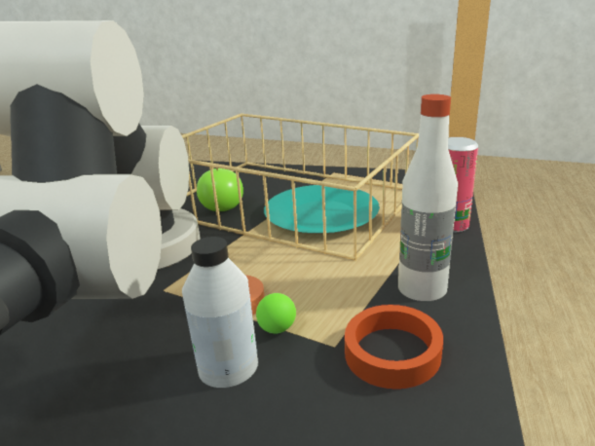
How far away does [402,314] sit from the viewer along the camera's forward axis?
49.9cm

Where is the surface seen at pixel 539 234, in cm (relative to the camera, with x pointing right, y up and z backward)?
(125.3, -5.8, -236.7)

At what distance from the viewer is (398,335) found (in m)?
0.501

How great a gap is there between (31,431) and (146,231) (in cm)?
19.1

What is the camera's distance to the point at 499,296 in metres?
1.918

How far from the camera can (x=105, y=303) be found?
0.595 meters

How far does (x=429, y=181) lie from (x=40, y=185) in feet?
1.166

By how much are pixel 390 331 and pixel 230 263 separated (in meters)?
0.195

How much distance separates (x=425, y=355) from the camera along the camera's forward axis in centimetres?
43.7

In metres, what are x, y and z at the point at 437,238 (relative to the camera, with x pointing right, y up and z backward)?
(0.155, -0.017, -0.515)

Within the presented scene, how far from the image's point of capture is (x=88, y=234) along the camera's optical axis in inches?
15.54

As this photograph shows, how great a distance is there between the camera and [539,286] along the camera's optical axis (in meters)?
1.958

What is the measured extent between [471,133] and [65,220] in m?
2.617

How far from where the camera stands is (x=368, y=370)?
438 mm
